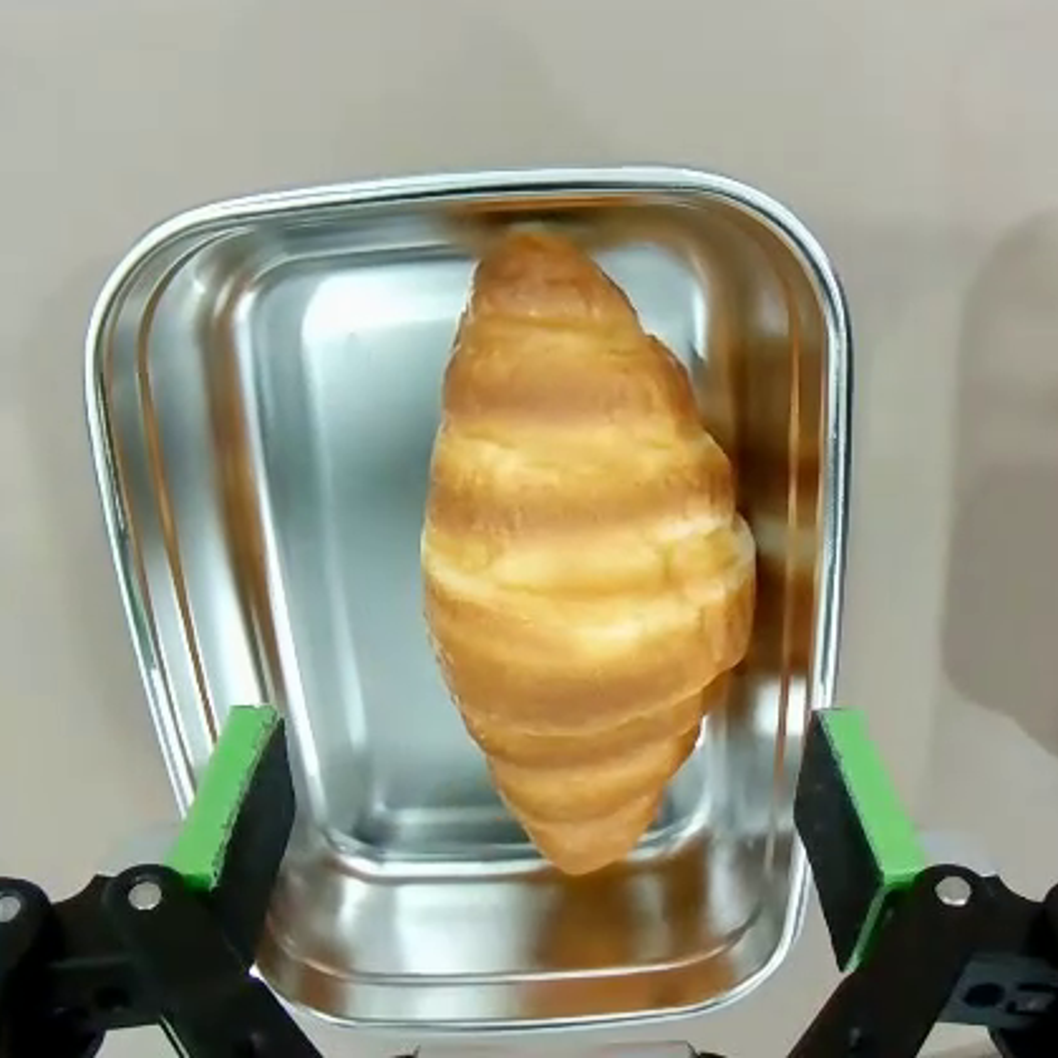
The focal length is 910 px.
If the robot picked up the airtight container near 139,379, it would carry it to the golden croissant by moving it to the right in the frame.
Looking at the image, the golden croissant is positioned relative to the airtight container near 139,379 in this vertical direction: down.
